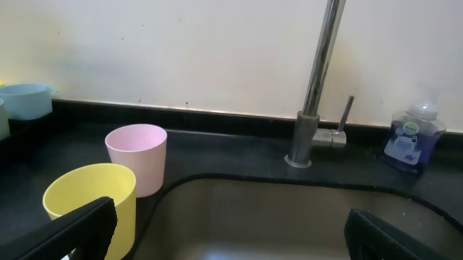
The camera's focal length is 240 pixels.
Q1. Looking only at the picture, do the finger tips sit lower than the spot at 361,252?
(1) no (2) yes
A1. 1

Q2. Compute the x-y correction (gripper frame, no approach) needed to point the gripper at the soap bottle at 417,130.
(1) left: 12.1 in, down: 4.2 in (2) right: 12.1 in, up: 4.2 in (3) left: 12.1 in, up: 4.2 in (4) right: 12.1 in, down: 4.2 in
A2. 4

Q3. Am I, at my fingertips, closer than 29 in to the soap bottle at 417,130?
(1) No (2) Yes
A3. 2

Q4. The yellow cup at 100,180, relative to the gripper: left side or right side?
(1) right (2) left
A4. 2

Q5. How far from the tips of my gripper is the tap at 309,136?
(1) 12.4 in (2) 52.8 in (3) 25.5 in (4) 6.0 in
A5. 1

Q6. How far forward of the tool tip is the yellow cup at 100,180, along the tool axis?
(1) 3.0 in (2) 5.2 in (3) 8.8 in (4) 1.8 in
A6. 2

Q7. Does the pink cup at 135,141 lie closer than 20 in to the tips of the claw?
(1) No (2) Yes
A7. 2

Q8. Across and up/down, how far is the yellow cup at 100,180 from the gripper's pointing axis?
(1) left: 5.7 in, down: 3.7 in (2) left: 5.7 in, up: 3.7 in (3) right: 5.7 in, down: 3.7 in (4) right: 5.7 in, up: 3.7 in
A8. 1

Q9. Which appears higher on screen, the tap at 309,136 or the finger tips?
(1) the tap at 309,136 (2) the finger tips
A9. 1

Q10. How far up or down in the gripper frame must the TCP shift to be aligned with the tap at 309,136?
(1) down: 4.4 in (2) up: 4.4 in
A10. 1

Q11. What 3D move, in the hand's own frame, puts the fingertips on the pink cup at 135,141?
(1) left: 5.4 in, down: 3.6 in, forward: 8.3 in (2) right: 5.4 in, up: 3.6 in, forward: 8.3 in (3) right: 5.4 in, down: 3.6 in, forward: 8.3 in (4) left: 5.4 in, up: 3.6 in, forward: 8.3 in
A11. 1

